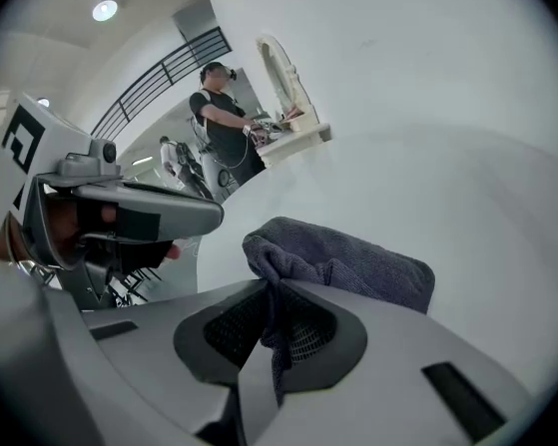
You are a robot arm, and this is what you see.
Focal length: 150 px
Estimate the distance from the camera to the point at (403, 161). I need it in cm. Number only.
19.2

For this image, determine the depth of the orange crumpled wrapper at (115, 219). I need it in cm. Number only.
orange crumpled wrapper not visible

Find the cloth. Give the pixel, then the depth in cm.
(350, 259), 11.3 cm

Along the viewing direction, how far away is the point at (150, 224) in cm? Number only.
8.1

